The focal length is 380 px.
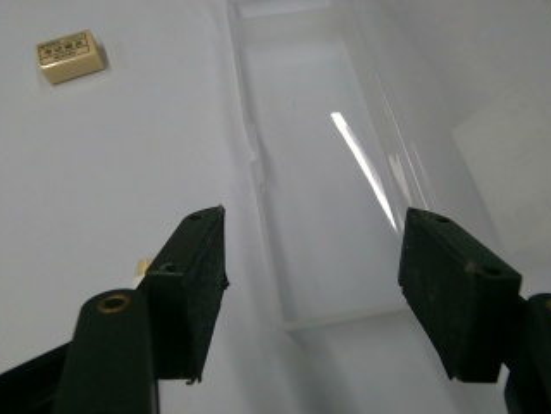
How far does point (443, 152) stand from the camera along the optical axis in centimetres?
19.3

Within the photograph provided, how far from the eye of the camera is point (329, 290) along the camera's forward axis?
0.165m

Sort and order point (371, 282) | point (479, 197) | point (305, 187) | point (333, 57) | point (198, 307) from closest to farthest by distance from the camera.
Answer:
point (198, 307)
point (479, 197)
point (371, 282)
point (305, 187)
point (333, 57)

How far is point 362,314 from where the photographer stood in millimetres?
160

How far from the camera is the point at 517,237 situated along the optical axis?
0.129 metres

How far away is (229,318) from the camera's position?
161 millimetres

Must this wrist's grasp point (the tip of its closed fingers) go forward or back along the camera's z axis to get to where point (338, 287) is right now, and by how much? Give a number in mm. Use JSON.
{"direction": "forward", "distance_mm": 53}

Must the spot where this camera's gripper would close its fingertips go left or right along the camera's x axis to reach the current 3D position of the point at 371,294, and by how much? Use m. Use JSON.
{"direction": "right", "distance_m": 0.033}

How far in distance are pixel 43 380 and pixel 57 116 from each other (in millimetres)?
189

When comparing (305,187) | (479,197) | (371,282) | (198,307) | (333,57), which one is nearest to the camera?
(198,307)

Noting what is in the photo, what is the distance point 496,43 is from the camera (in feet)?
0.443

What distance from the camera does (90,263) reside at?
17.3cm

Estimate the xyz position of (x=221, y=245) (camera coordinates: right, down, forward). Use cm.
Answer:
(-1.4, 1.0, 9.7)

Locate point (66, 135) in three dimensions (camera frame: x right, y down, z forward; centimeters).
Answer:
(-11.5, -3.9, 20.4)

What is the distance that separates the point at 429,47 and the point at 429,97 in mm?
40

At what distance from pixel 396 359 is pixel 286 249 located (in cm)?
6.5

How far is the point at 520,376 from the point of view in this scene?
65mm

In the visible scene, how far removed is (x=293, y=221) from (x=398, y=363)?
7.5cm

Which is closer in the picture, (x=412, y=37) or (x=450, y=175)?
(x=450, y=175)

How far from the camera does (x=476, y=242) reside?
0.262 feet

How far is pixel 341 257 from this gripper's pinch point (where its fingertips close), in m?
0.064

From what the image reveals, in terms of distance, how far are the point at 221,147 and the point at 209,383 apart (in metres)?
0.113

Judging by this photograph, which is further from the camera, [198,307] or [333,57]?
[333,57]

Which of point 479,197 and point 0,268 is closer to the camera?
point 479,197

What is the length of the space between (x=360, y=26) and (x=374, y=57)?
27 mm

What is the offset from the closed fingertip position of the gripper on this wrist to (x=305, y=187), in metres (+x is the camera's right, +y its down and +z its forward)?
(0.006, -0.016, 0.074)

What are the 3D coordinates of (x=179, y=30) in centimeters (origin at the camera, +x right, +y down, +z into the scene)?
(-6.1, -11.2, 23.7)
